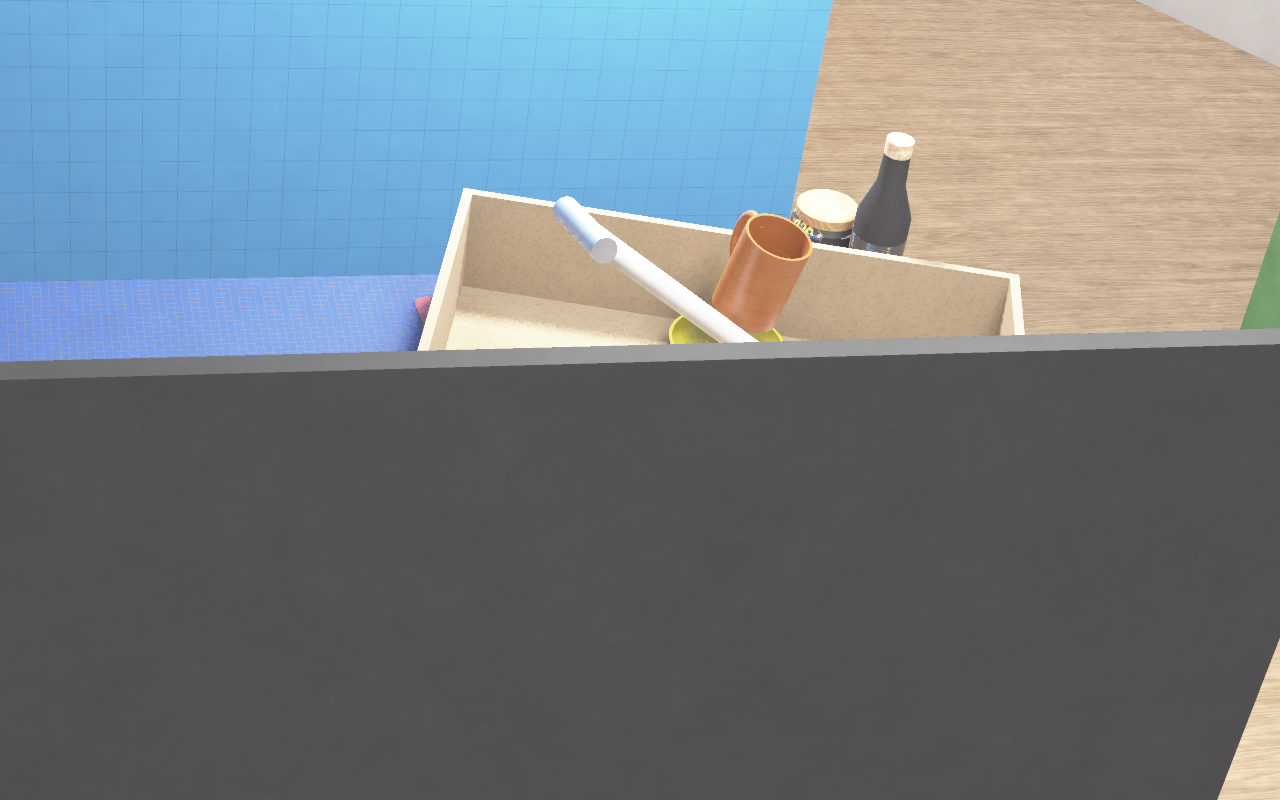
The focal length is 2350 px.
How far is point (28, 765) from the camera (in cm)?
169.0
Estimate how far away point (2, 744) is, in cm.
167.2
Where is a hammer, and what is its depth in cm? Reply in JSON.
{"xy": [644, 272], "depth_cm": 232.0}
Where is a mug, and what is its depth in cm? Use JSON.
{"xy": [761, 270], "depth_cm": 236.6}
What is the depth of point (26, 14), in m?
2.664
